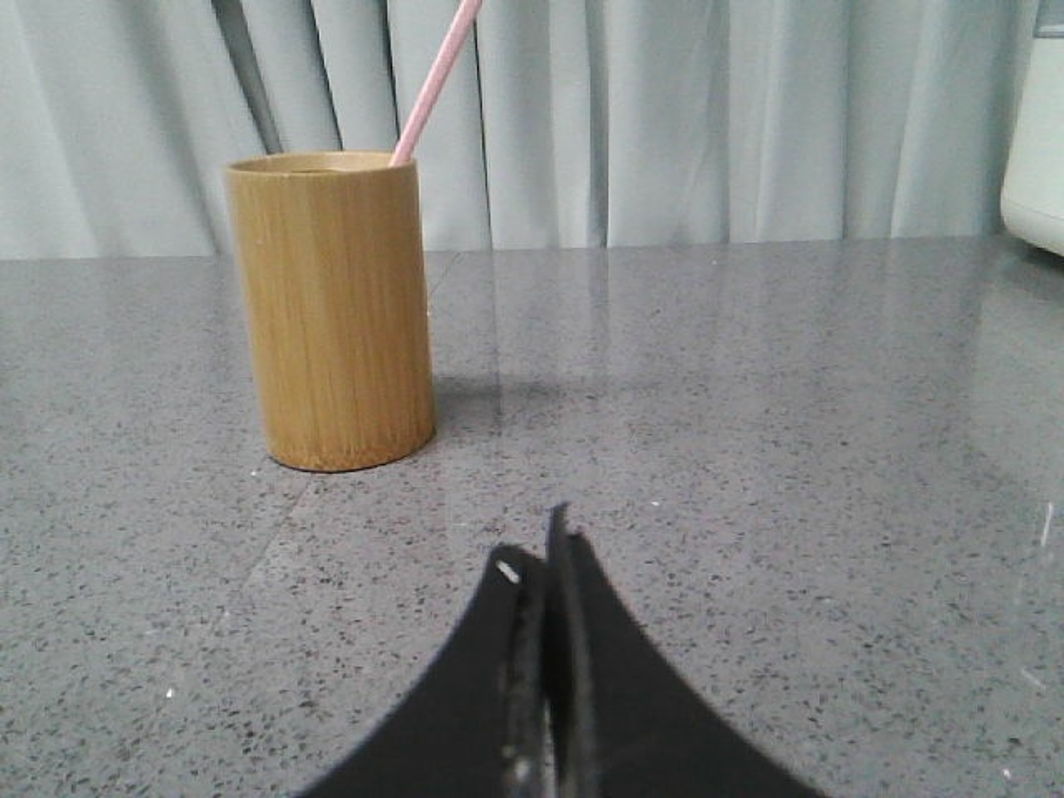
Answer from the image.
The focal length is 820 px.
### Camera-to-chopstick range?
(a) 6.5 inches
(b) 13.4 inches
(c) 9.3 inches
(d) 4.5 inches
b

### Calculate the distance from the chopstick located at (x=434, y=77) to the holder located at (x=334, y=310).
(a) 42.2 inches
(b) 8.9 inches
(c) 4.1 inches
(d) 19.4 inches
c

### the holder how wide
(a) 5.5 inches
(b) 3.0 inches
b

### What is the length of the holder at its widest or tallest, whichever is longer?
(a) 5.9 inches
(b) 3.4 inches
a

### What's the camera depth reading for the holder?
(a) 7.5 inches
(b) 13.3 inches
b

